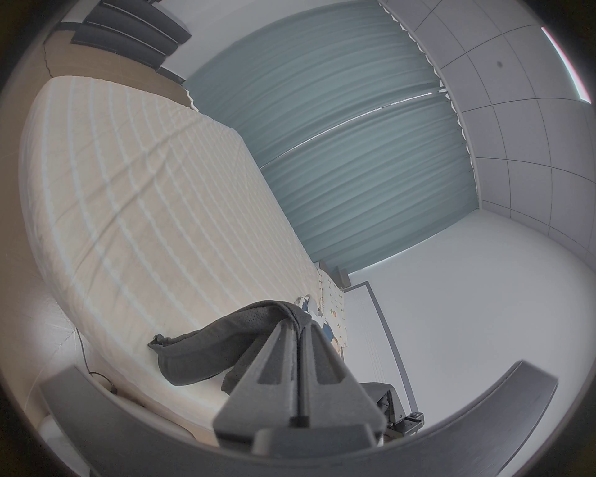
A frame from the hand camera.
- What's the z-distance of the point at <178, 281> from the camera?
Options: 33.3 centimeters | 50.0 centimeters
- 33.3 centimeters
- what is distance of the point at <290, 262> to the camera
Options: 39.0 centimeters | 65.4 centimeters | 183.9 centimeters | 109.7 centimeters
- 109.7 centimeters
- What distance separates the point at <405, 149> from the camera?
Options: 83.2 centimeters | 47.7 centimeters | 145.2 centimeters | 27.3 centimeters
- 145.2 centimeters
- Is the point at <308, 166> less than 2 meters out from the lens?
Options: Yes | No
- Yes
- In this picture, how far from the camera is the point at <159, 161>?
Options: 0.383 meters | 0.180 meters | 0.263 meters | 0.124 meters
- 0.383 meters
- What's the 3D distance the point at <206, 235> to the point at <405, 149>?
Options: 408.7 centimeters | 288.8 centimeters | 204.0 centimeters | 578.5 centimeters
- 204.0 centimeters
